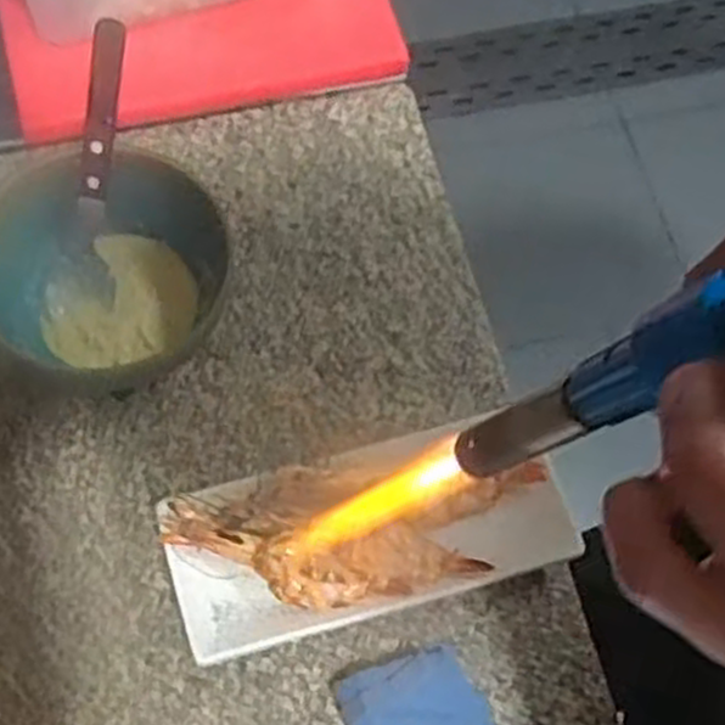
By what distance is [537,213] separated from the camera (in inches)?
69.97

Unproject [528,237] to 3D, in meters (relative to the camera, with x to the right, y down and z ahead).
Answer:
(0.286, -0.213, 1.748)

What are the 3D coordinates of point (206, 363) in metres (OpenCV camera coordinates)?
(-0.103, 0.001, 0.624)

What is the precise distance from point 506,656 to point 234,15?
18.84 inches

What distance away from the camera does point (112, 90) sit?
0.588 metres

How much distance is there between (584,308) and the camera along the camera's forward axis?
5.531ft

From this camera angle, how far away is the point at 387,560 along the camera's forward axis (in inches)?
21.82

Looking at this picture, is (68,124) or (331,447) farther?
(68,124)

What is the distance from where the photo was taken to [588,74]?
2.011 m

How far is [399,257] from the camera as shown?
67.4cm

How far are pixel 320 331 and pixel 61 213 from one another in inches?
7.47

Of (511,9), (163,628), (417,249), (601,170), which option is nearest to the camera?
(163,628)

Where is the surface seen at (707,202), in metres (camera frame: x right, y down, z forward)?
(0.608, -0.278, 1.816)

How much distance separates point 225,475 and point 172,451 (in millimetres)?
38

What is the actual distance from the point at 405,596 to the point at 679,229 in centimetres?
140.0

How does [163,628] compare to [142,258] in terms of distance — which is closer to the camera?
[163,628]

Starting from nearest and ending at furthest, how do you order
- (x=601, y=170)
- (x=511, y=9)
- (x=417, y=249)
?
1. (x=417, y=249)
2. (x=601, y=170)
3. (x=511, y=9)

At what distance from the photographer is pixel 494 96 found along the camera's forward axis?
194.4 centimetres

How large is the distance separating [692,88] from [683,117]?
0.100 metres

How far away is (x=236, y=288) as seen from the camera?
647 mm

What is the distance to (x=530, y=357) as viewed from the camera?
1.626 m

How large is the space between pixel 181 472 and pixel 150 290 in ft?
0.391

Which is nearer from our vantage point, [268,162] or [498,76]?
[268,162]
